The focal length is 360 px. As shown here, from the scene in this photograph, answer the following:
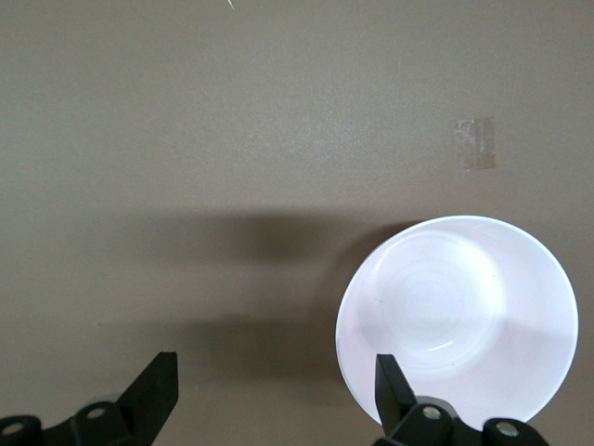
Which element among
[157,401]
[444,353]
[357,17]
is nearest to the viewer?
[157,401]

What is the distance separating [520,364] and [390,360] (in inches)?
4.26

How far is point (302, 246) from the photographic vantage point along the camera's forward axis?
8.48 inches

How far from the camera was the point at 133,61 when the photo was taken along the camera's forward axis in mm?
201

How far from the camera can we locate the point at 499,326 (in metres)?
0.21

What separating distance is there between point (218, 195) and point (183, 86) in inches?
2.52

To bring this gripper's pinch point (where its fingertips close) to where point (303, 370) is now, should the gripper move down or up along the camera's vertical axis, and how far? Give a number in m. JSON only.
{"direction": "down", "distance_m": 0.028}

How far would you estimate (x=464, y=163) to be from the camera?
0.682 feet

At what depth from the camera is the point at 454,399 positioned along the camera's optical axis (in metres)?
0.21

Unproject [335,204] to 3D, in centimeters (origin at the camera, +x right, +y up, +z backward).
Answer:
(2.1, 1.3, -21.1)

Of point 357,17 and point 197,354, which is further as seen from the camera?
point 197,354

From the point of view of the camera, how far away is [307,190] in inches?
8.28

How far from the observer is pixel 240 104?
204 millimetres

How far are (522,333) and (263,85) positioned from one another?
203 millimetres

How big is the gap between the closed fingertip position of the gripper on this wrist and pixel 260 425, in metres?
0.10

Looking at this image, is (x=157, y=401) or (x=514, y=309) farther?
(x=514, y=309)

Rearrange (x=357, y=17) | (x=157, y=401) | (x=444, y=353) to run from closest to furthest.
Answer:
(x=157, y=401) < (x=357, y=17) < (x=444, y=353)

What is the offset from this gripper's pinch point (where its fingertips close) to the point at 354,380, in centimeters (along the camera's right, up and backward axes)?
(4.0, -2.2, -3.3)

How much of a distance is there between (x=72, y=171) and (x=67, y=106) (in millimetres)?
37

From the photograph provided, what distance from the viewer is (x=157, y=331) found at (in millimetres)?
223

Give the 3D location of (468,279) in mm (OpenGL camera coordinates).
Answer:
(101, -31, -215)

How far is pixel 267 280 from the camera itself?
0.22m

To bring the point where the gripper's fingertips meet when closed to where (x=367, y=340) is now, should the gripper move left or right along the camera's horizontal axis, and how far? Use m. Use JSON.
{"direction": "right", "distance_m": 0.051}

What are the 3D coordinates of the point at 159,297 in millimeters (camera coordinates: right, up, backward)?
(-86, -43, -220)

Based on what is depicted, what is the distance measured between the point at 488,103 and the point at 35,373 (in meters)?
0.32

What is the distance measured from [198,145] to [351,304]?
0.424 ft

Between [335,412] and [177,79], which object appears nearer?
[177,79]
